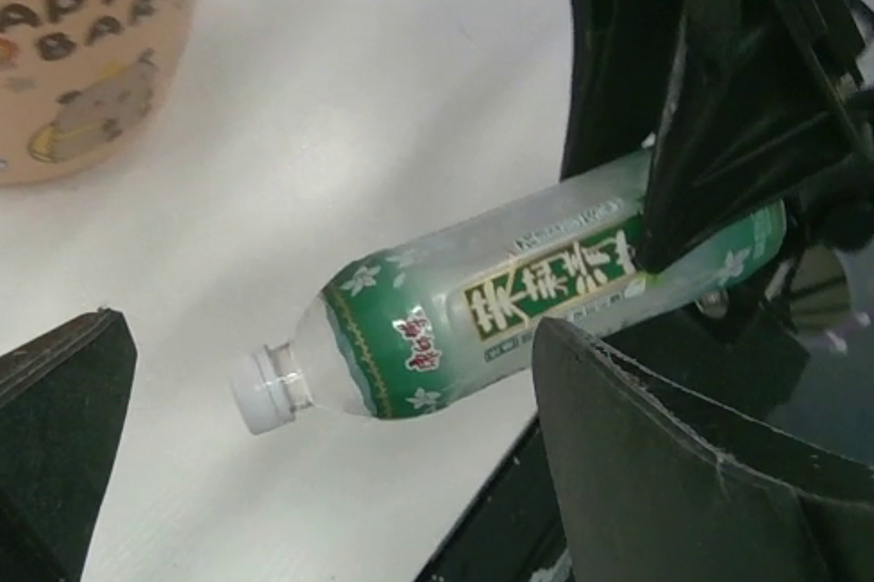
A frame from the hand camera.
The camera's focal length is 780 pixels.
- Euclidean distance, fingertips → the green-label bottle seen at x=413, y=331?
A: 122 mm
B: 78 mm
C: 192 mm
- A
